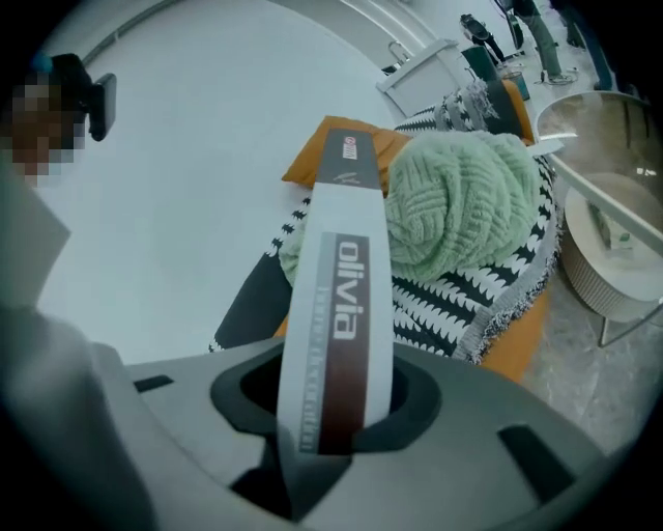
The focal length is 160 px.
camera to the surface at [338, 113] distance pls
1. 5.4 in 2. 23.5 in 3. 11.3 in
2.
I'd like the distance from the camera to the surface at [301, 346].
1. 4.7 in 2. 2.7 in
2.
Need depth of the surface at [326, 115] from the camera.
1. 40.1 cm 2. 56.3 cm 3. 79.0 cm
2.
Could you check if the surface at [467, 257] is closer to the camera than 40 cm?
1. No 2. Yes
2.
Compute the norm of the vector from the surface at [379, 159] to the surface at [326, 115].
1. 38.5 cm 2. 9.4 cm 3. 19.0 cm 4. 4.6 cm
1.
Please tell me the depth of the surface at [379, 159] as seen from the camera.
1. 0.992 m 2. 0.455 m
2.
